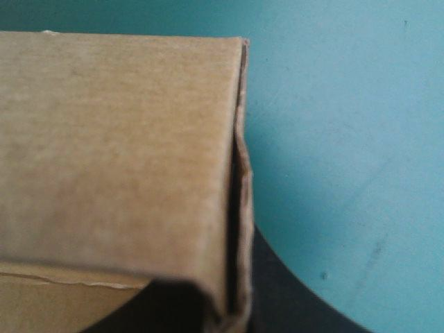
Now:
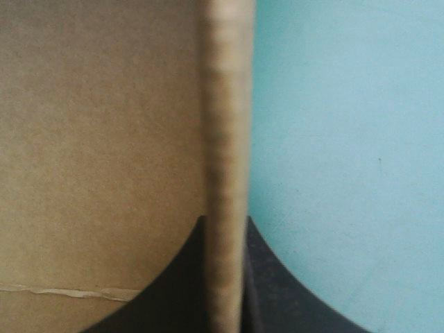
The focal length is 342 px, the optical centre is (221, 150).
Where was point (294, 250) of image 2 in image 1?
[286, 133]
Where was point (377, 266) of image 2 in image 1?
[400, 153]
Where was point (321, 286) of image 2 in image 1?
[319, 178]
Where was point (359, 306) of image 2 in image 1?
[368, 203]
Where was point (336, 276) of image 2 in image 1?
[341, 166]
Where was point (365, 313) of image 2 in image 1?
[374, 213]
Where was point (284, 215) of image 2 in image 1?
[277, 85]
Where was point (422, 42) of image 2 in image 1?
out of view
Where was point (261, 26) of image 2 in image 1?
out of view
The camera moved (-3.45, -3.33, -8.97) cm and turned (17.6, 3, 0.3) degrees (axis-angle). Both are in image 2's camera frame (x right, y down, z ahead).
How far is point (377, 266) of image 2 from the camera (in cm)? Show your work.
In image 1: (400, 153)
Lens distortion: small
With the camera's turn undone = (400, 153) rotated by (-17.6, -3, -0.3) degrees = (386, 259)
Shift in x = 386 - 377 = 9 px, too small to triangulate
Estimated depth ≈ 29.8 cm
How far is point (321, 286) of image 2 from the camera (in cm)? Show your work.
In image 1: (319, 178)
Lens distortion: small
With the camera's turn undone = (319, 178) rotated by (-17.6, -3, -0.3) degrees = (307, 288)
Shift in x = 307 - 321 = -14 px
Pixels from centre = 307 - 221 = 86 px
Depth = (focal length * move right - pixels from centre * move ahead) / shift = (342 * (-3.45) - 86 * (-8.97)) / (-14) = (-1179.9 - (-771.42)) / (-14) = -408.48 / (-14) = 29.2 cm
